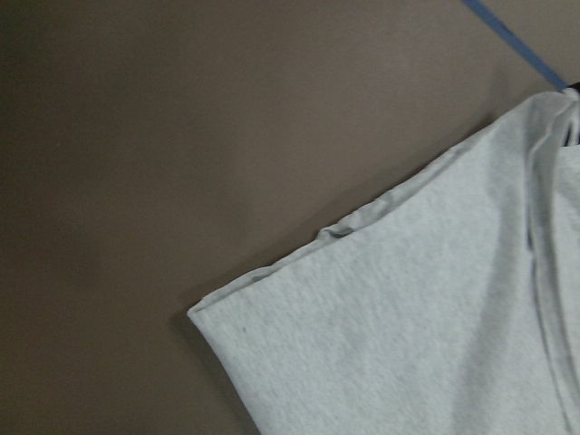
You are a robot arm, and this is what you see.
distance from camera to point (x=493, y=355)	31 cm
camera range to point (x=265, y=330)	23 cm
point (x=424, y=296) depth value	27 cm
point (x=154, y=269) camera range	22 cm
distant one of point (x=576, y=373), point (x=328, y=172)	point (x=576, y=373)
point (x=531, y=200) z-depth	32 cm
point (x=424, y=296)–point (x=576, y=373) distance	19 cm
